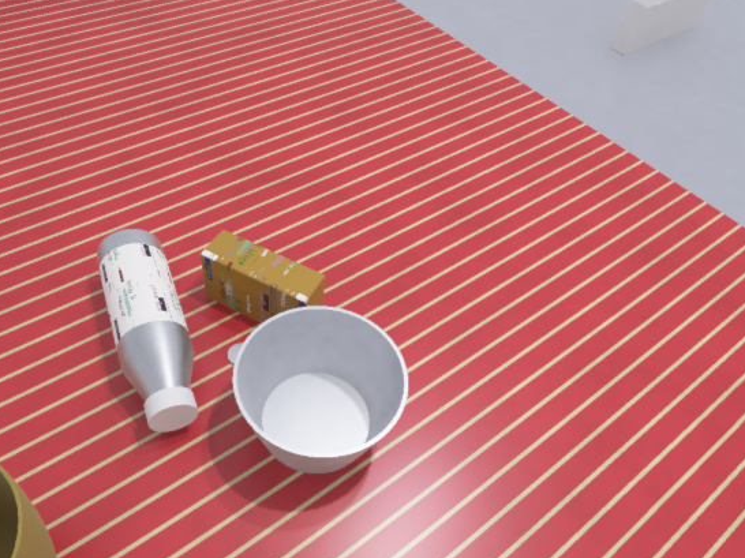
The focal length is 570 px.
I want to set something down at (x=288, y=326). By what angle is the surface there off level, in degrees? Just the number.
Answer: 77
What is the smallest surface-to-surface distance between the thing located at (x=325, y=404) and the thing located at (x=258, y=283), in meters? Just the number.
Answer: 0.013
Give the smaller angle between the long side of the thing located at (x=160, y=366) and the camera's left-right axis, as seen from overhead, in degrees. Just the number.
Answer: 65
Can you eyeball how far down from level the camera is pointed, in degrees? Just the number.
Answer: 48
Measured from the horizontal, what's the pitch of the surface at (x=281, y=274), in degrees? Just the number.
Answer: 0
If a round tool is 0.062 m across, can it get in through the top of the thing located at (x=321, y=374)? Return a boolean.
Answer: True
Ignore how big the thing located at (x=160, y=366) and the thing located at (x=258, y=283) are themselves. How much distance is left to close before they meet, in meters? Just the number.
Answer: 0.022
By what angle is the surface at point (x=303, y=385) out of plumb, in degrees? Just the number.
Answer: 90
